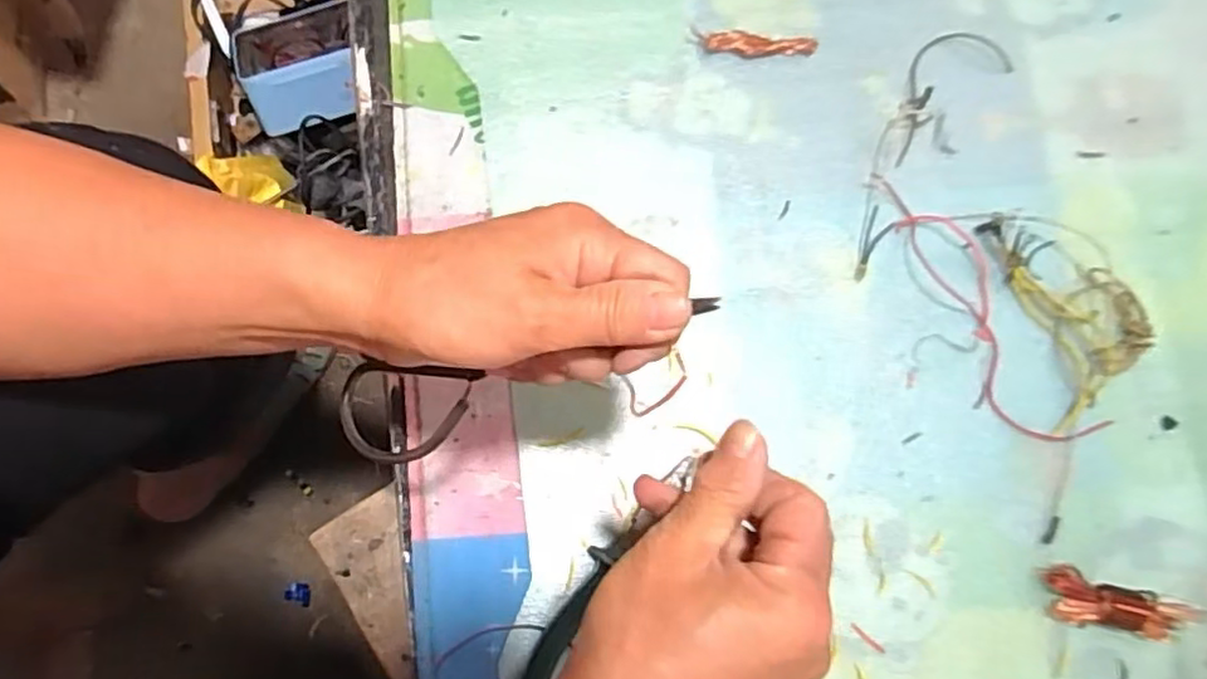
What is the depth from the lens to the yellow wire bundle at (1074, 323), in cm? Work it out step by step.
Edge pixels: (990, 217), (1076, 424)
True size across the view: about 14.2 cm
Apparent size = sqrt((1076 - 990)^2 + (424 - 217)^2) = 224 px
Focal length: about 740 px
Distance from the camera = focal length * true size / apparent size = 740 * 14.2 / 224 = 46.9 cm
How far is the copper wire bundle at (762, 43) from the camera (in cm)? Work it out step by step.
Edge pixels: (695, 39), (814, 52)
True size across the view: about 8.1 cm
Apparent size = sqrt((814 - 695)^2 + (52 - 39)^2) = 120 px
Distance from the camera = focal length * true size / apparent size = 740 * 8.1 / 120 = 50.0 cm
